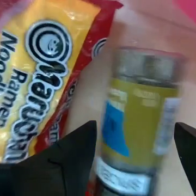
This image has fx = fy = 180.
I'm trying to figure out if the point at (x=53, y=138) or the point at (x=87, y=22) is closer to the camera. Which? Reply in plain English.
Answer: The point at (x=87, y=22).
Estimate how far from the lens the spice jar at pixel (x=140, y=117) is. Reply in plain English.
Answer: Roughly 9.5cm.
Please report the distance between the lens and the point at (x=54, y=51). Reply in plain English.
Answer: It's 9.7cm away.
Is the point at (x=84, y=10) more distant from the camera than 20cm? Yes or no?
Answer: No
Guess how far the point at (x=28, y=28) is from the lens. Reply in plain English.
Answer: Estimated at 9.4cm.
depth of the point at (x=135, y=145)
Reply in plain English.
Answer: That's 9.8cm.
